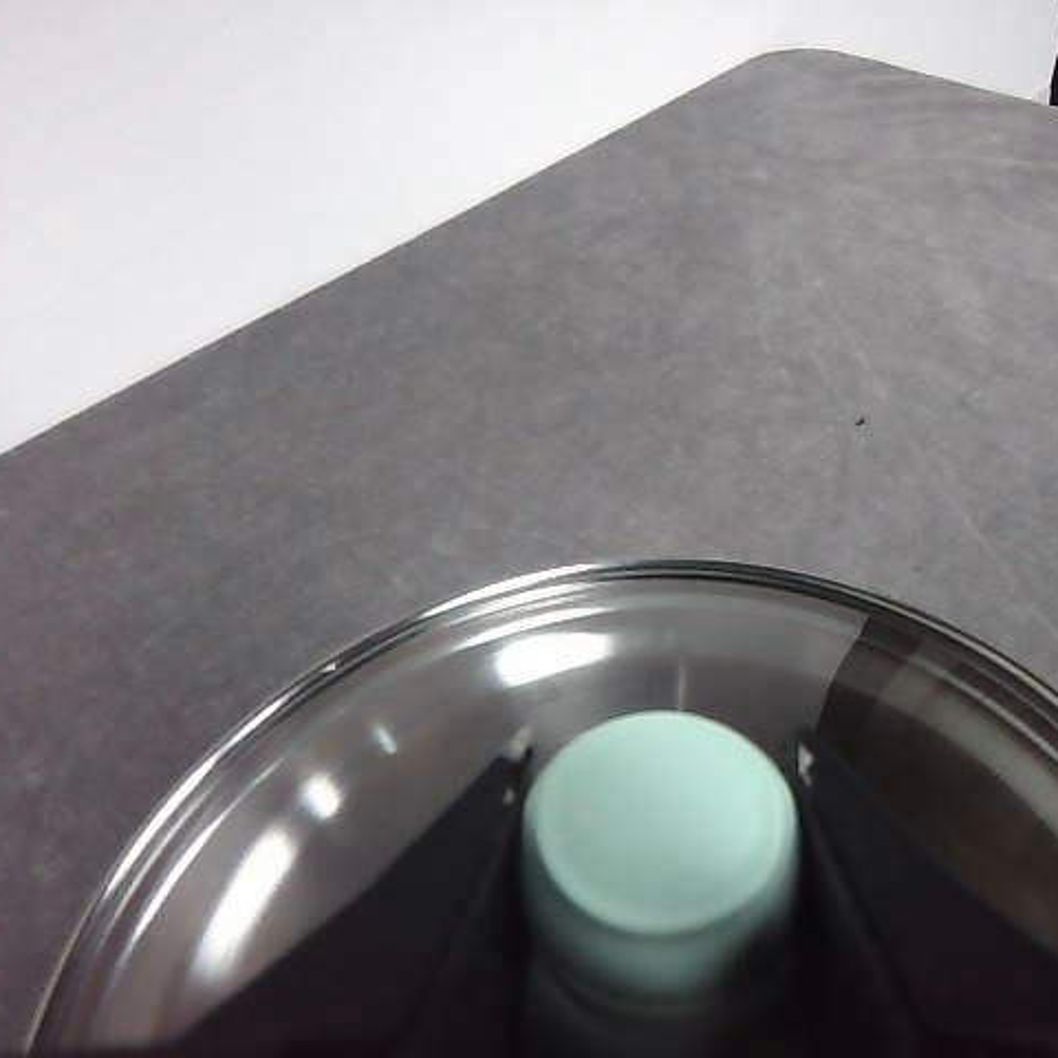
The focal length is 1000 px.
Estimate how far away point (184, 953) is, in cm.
14.6
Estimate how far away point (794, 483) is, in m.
0.422
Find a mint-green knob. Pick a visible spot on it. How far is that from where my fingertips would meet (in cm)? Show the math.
Where the fingertips would meet: at (668, 770), depth ≈ 12.3 cm
Mint-green knob: at (660, 816), depth ≈ 10.4 cm
Forward = object depth − fingertip depth = 10.4 − 12.3 = -1.9 cm
Right of the fingertips ≈ -0.1 cm
Down from the fingertips ≈ 0.0 cm
Total distance = √(forward² + right² + down²) = √((-1.9)² + (-0.1)² + 0.0²) = 1.9 cm
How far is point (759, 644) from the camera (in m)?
0.181
